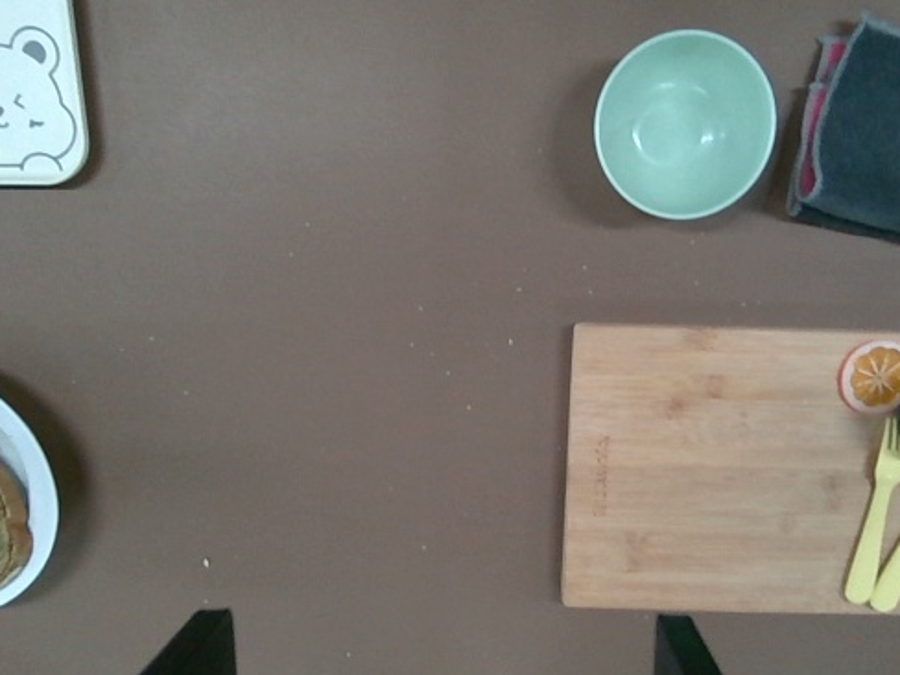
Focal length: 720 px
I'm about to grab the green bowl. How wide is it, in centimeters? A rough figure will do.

12

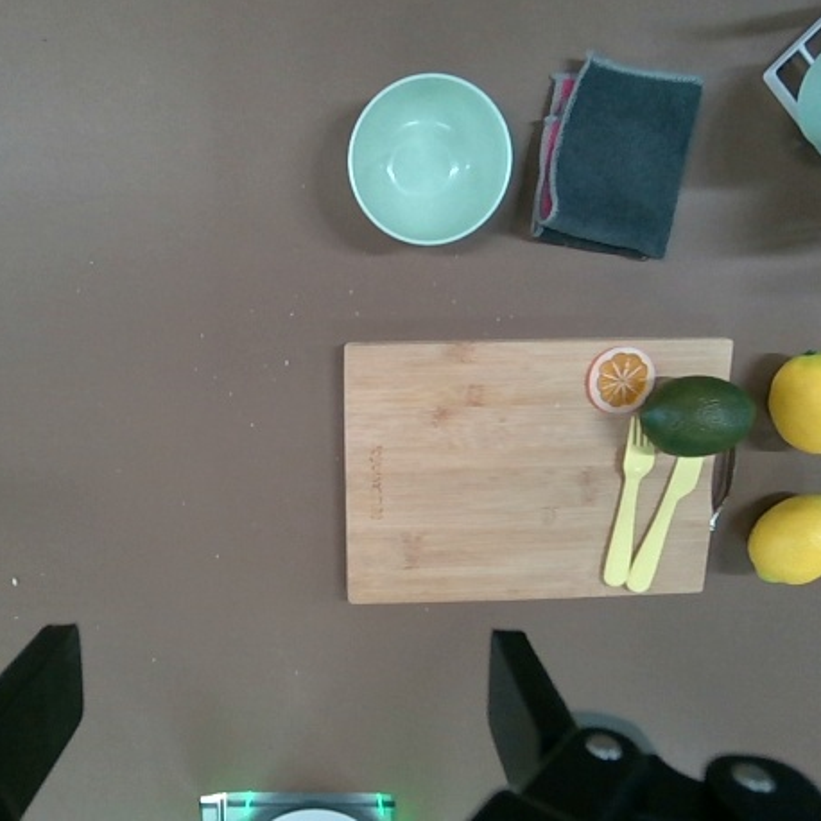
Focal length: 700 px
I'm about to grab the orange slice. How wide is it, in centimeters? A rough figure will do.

5

